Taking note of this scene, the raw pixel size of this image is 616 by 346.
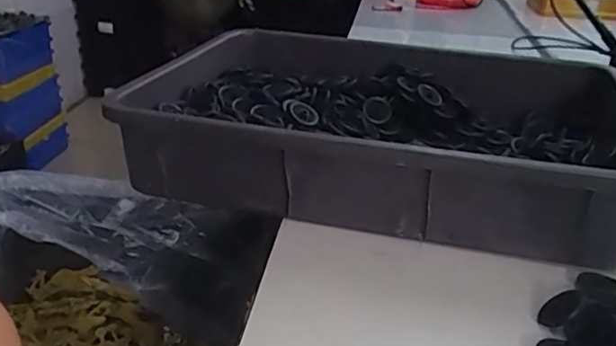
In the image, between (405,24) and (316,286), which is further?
(405,24)

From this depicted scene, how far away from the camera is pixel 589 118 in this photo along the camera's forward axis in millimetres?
691

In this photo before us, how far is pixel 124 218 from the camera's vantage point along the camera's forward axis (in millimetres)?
787

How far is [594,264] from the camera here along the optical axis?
0.493 meters

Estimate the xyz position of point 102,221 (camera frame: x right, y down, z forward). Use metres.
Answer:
(-0.271, 0.064, 0.787)

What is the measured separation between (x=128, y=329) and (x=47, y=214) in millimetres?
197

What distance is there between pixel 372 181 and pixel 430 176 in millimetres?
49

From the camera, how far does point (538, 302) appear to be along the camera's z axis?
0.452 metres

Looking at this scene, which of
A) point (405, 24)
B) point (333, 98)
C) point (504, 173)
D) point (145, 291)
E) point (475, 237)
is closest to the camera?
point (504, 173)

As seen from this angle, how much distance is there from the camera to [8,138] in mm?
2142

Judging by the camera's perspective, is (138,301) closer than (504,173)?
No

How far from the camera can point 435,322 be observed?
44.7 centimetres

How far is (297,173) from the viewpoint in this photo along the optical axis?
1.723 feet

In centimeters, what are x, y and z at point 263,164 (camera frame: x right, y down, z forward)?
(-4.0, -0.8, 52.9)

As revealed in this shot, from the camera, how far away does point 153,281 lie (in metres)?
0.832

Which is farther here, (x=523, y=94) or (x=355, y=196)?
(x=523, y=94)

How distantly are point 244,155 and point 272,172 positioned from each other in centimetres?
2.9

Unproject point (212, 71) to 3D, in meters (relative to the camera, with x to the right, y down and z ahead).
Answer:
(-0.120, -0.128, 0.757)

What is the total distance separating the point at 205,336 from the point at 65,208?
0.868 ft

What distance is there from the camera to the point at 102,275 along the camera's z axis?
0.843 meters

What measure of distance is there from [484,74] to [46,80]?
196.8 centimetres

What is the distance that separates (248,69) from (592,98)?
1.402 feet

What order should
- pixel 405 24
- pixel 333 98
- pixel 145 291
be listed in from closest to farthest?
pixel 333 98, pixel 145 291, pixel 405 24
